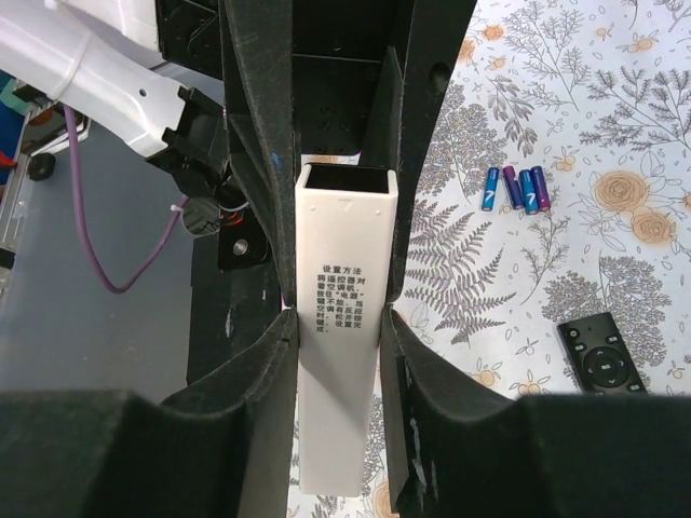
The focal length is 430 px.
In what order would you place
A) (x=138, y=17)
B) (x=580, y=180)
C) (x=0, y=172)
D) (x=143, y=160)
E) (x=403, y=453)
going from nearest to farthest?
(x=403, y=453)
(x=138, y=17)
(x=580, y=180)
(x=143, y=160)
(x=0, y=172)

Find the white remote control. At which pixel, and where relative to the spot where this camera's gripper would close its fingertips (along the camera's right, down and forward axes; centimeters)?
(344, 356), offset (0.1, 1.3, -0.2)

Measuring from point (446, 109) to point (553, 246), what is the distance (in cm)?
19.1

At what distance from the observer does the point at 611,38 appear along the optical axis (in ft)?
1.354

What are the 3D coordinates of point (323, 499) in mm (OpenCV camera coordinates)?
(-20, 208, 372)

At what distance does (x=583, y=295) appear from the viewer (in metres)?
0.347

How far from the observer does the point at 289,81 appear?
0.130 metres

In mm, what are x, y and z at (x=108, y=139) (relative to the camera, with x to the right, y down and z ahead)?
(-393, -205, 695)

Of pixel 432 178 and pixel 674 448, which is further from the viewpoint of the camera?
pixel 432 178

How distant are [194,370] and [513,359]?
33.3cm

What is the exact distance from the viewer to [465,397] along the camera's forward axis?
7.4 centimetres

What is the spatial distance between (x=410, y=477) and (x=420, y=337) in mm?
325

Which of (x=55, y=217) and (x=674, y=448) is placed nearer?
(x=674, y=448)

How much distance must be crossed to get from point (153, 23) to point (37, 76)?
0.152 meters

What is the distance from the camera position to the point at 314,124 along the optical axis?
18.4 cm

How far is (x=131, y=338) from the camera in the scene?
527mm

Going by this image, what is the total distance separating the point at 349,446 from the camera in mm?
172

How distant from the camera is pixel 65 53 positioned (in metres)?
0.321
